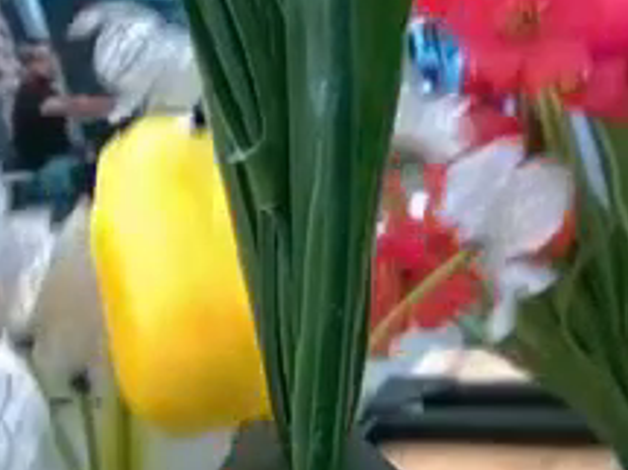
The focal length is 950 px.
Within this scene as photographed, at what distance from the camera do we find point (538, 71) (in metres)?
0.289

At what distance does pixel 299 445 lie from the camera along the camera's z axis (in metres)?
0.094

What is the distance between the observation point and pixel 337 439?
0.093 m

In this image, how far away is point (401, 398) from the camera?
79.1cm

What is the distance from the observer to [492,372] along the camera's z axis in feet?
2.635

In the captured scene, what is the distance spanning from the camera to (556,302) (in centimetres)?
33.7

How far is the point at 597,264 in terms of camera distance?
1.082 ft
